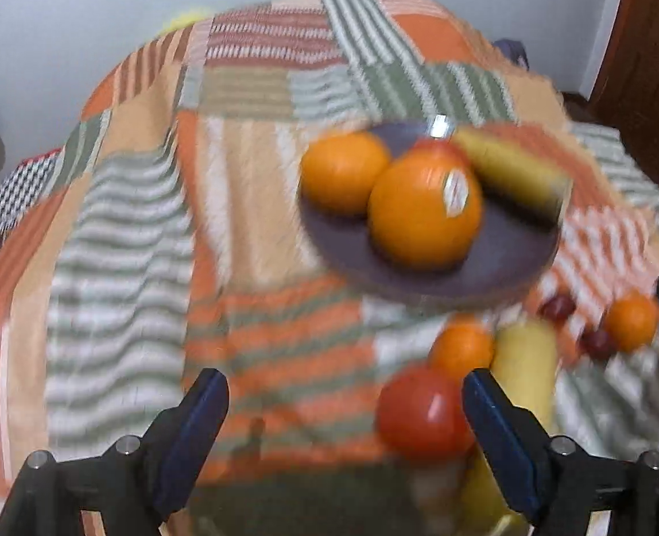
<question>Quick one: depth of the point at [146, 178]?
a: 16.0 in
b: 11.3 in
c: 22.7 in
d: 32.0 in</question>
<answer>b</answer>
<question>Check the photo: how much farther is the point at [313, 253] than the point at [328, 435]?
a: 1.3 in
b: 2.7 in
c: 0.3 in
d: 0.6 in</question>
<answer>b</answer>
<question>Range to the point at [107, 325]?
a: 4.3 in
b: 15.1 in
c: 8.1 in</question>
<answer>c</answer>
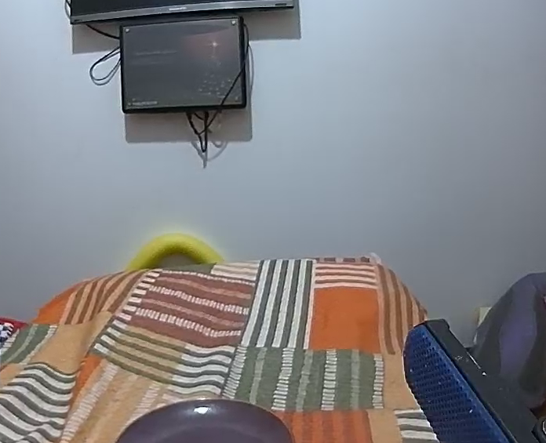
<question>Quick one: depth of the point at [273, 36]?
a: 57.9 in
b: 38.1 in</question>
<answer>a</answer>
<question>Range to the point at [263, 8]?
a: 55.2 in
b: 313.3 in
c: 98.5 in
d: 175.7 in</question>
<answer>a</answer>
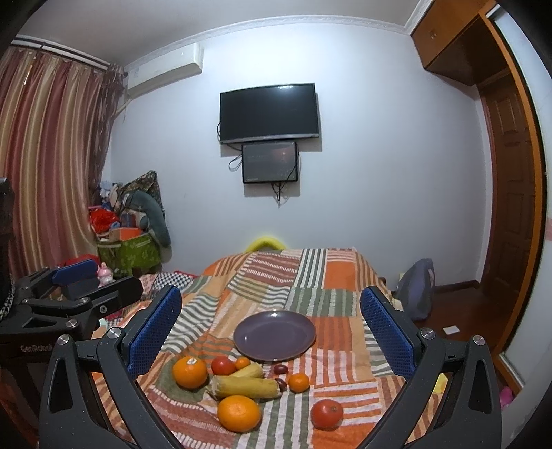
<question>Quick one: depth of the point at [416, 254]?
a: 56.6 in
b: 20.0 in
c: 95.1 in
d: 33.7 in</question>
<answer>a</answer>
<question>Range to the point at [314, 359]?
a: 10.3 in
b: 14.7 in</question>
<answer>b</answer>
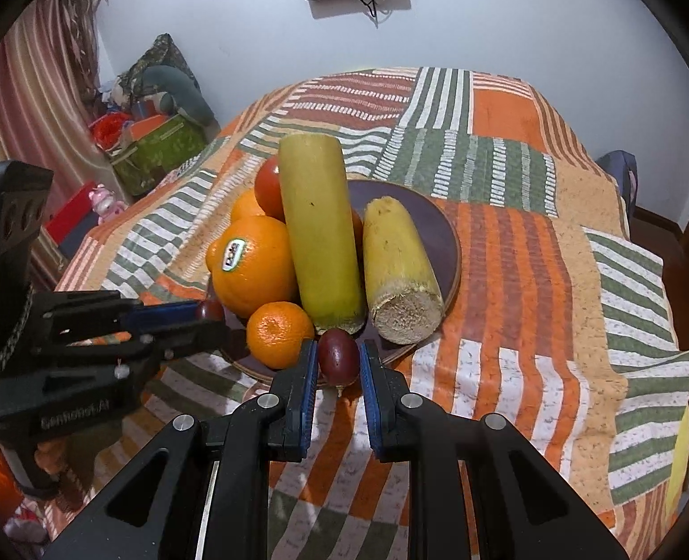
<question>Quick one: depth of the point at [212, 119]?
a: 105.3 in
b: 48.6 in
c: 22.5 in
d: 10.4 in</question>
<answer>b</answer>
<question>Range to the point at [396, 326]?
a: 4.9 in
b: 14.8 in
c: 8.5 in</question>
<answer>a</answer>
